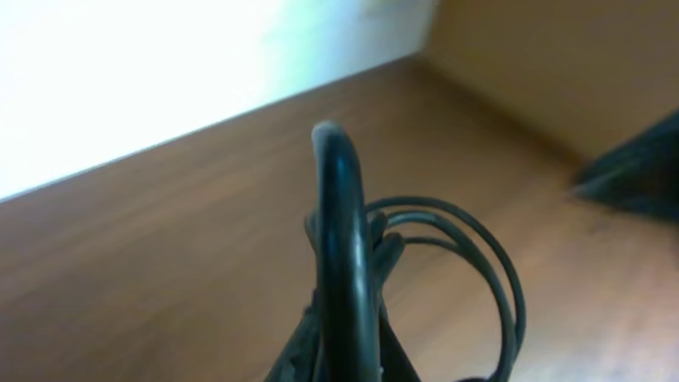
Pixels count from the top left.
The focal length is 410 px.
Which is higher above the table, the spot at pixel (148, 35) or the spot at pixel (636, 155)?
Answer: It's the spot at pixel (636, 155).
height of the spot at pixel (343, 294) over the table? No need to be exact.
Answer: Its height is 15 inches.
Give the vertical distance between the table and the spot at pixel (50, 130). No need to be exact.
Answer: Its height is 3 inches.
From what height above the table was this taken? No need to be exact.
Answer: It's 18 inches up.
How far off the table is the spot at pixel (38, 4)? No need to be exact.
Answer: Its height is 9 inches.
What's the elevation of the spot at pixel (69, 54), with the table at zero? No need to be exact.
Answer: It's 6 inches up.
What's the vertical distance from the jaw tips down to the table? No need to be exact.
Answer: The tips are 14 inches up.
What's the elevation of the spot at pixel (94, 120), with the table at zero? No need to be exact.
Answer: It's 3 inches up.
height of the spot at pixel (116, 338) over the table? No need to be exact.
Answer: Its height is 0 inches.
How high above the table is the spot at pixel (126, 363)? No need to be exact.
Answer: It's 0 inches up.
